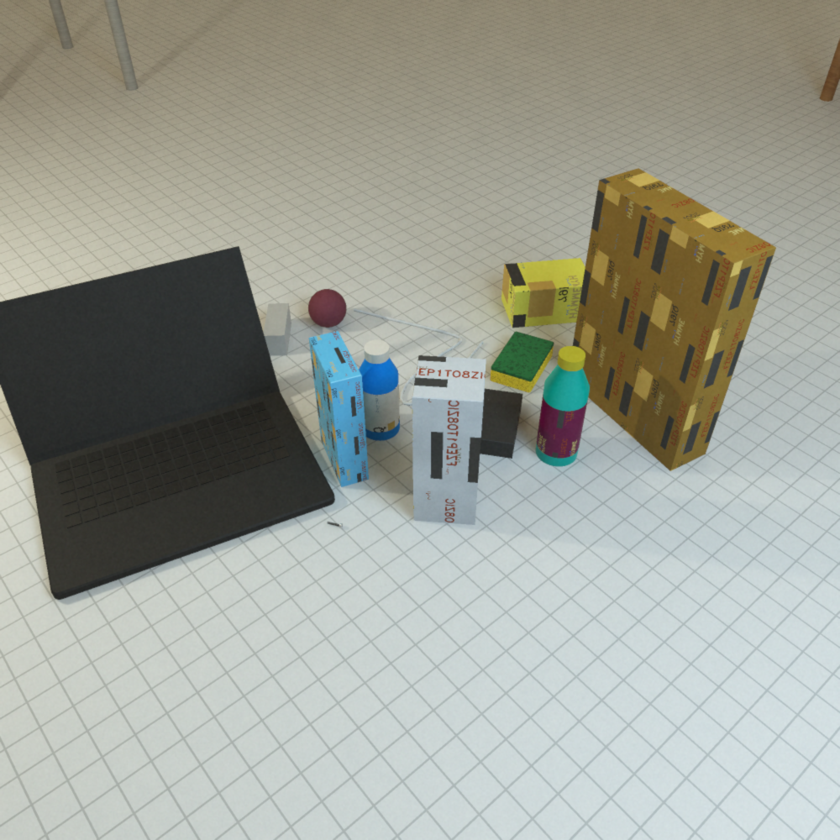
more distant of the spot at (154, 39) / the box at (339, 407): the spot at (154, 39)
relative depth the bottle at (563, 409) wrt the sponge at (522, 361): -17.3cm
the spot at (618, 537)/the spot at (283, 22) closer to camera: the spot at (618, 537)
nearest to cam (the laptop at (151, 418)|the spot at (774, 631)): the spot at (774, 631)
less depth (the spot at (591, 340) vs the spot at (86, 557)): the spot at (86, 557)
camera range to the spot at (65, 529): 89.9cm
